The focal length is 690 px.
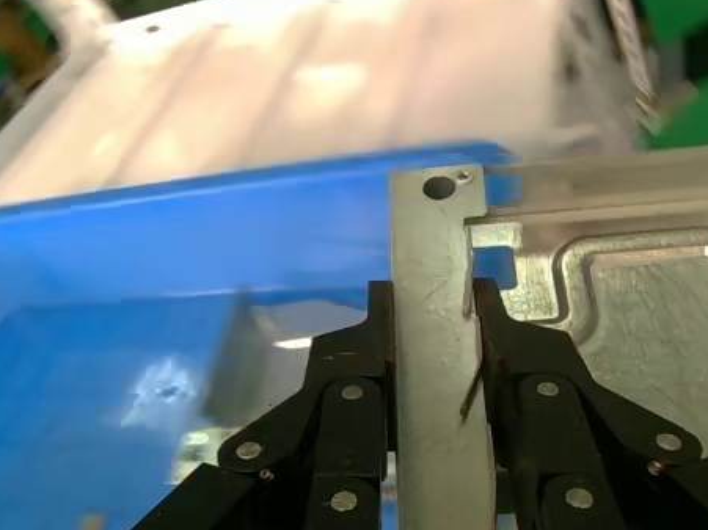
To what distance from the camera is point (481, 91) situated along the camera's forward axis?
0.465m

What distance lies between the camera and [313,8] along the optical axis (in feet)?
2.371

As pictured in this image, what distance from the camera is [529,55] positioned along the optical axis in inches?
18.11

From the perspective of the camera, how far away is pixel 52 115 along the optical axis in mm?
805

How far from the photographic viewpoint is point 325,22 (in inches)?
26.91

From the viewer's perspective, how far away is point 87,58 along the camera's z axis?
85.0 cm

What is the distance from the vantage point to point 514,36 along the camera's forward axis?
48.7cm

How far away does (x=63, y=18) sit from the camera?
2.708 ft
